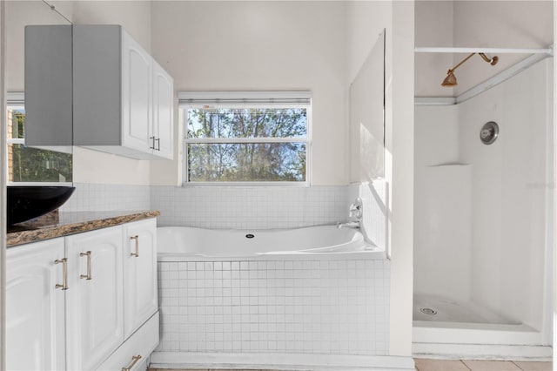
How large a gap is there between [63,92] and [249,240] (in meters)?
1.79

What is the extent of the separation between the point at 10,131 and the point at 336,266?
1639 millimetres

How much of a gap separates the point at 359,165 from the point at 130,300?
1874 millimetres

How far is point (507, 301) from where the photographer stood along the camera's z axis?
2.19 m

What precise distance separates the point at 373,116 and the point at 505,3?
45.1 inches

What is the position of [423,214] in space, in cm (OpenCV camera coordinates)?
(124, 25, 284)

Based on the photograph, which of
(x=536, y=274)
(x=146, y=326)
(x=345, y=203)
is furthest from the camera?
(x=345, y=203)

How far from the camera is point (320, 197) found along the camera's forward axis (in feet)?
10.3

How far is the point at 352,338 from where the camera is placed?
6.09ft

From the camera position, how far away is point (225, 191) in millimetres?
3158

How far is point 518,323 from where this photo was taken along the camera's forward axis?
2055 millimetres

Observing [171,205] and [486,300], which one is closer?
[486,300]

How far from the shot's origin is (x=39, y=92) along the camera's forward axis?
1573 mm

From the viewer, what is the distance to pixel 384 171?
2016 millimetres

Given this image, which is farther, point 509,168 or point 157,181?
point 157,181

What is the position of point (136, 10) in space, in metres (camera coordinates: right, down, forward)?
(-1.23, -1.51, 2.87)

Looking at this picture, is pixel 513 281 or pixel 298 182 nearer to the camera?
pixel 513 281

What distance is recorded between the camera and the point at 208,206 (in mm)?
3154

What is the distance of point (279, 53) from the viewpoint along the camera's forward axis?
3.15 metres

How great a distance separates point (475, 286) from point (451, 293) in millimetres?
210

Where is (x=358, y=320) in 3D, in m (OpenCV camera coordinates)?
(0.45, 0.75, 1.86)

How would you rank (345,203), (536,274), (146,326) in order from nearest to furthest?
1. (146,326)
2. (536,274)
3. (345,203)

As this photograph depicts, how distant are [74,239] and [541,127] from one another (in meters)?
2.40
